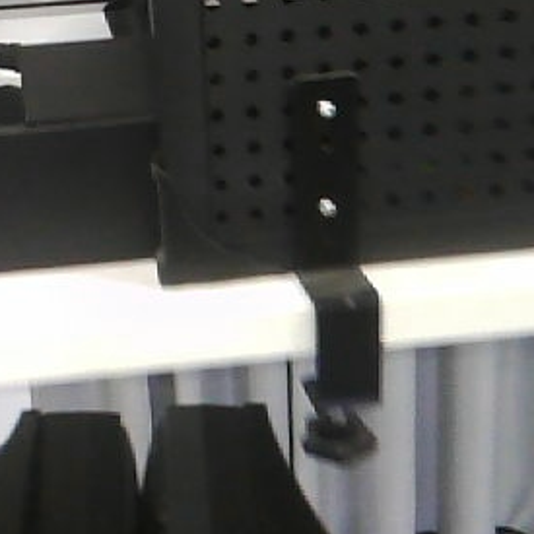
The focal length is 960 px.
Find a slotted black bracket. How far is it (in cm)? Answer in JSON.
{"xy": [325, 101], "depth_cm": 42.1}
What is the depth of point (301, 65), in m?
0.417
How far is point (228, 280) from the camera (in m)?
0.451
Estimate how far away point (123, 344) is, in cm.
43.6
